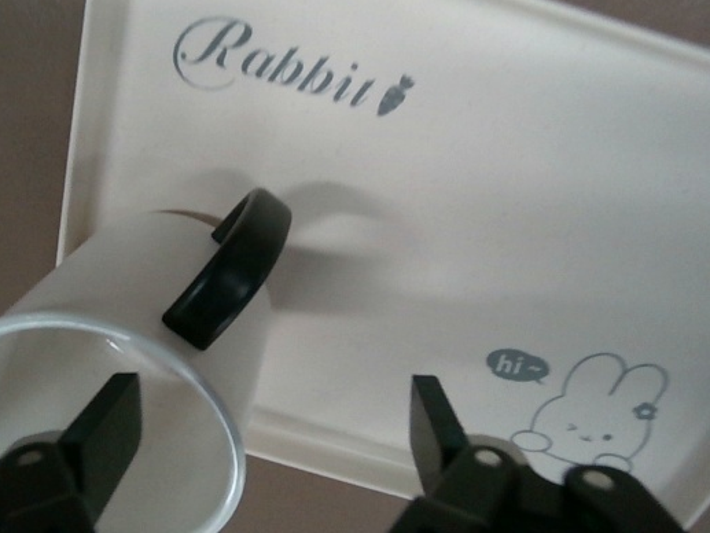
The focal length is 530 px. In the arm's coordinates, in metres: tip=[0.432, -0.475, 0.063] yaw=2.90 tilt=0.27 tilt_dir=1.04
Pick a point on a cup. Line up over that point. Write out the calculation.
Cup: pixel (146, 298)
Where the gripper would land: (295, 300)
Error right in the picture ~ -0.036 m
Error up in the picture ~ 0.040 m
Picture right, in the arm's axes = (cos(yaw), sin(yaw)) = (cos(2.90), sin(2.90)) = (-0.971, 0.239)
Picture up, in the arm's axes = (-sin(yaw), cos(yaw)) = (-0.239, -0.971)
Move = error right * picture right + error up * picture up = -0.036 * (-0.971, 0.239) + 0.040 * (-0.239, -0.971) = (0.025, -0.047) m
Target = tip + move = (0.432, -0.475) + (0.025, -0.047) = (0.457, -0.522) m
Length of the move = sqrt(0.025**2 + (-0.047)**2) = 0.053 m
Lined up before the move (within 0.02 m)? 0.053 >= 0.02, so no
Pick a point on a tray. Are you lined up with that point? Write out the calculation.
Tray: pixel (506, 165)
Where the gripper would land: (295, 300)
Error right in the picture ~ 0.081 m
Error up in the picture ~ 0.060 m
Picture right, in the arm's axes = (cos(yaw), sin(yaw)) = (cos(2.90), sin(2.90)) = (-0.971, 0.239)
Picture up, in the arm's axes = (-sin(yaw), cos(yaw)) = (-0.239, -0.971)
Move = error right * picture right + error up * picture up = 0.081 * (-0.971, 0.239) + 0.060 * (-0.239, -0.971) = (-0.093, -0.039) m
Target = tip + move = (0.432, -0.475) + (-0.093, -0.039) = (0.339, -0.514) m
Length of the move = sqrt((-0.093)**2 + (-0.039)**2) = 0.101 m
Lined up (within 0.02 m)? 0.101 >= 0.02, so no
